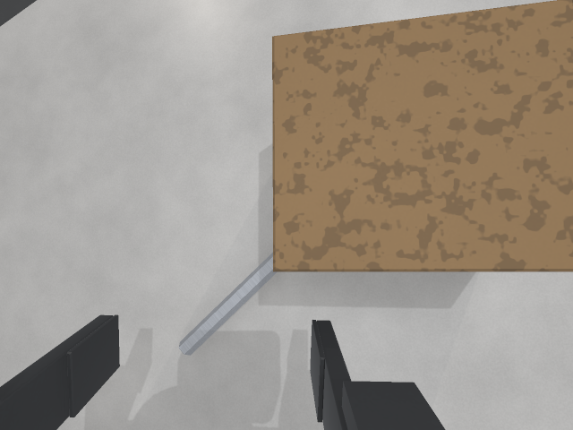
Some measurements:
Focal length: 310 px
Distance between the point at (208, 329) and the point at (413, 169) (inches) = 4.7
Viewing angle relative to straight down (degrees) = 12
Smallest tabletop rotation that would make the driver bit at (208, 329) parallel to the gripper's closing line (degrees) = 45
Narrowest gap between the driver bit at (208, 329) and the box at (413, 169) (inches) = 0.3
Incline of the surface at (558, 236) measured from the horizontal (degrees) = 0
